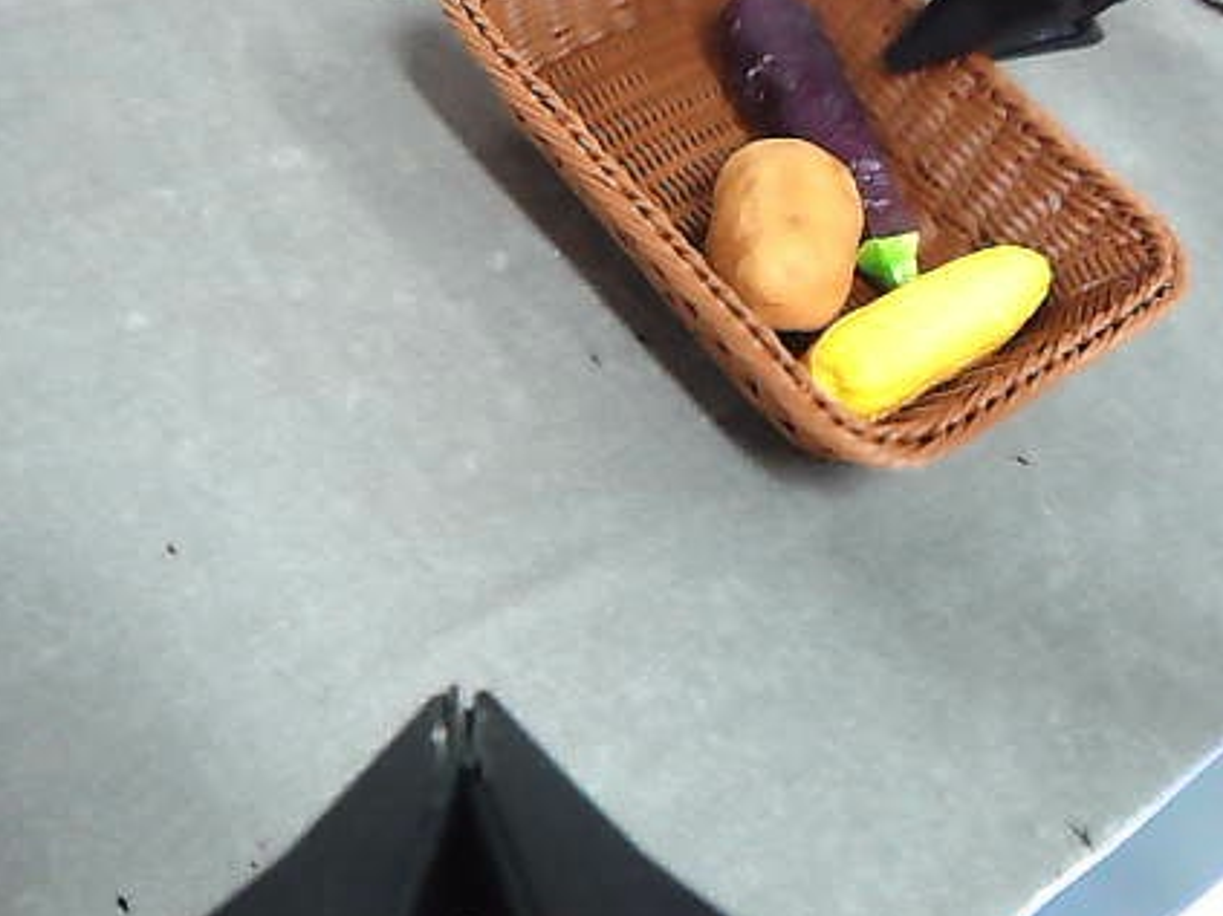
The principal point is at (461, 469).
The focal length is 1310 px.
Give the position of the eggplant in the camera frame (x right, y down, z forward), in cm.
14.5, -17.0, 58.0
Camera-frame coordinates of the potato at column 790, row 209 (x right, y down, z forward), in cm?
12.6, -10.0, 50.4
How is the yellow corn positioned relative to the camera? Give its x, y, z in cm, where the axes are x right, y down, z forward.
18.3, -5.6, 50.1
